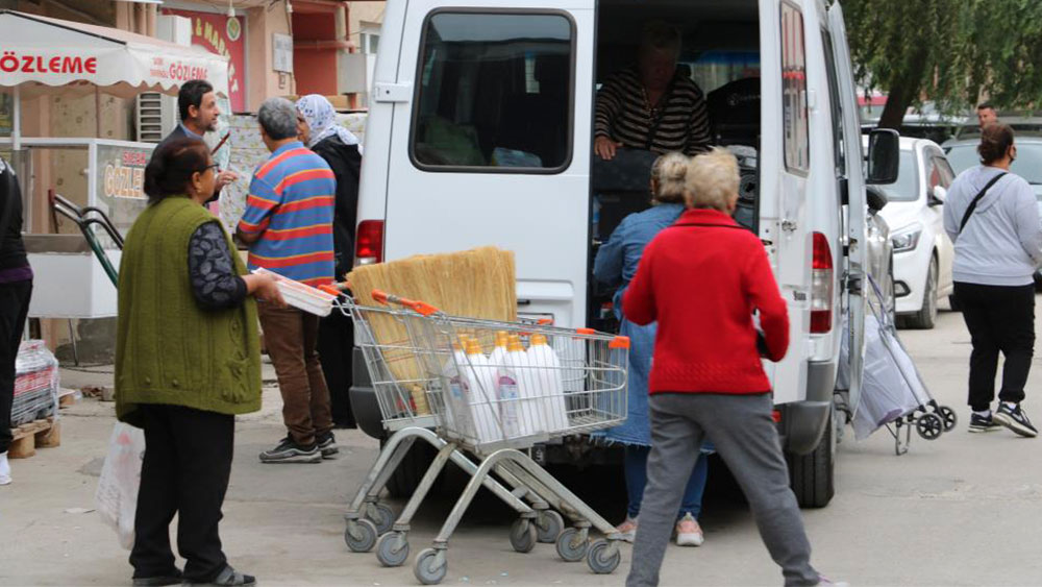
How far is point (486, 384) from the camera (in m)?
12.10
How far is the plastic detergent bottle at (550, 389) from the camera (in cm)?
1236.7
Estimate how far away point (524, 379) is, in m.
12.27
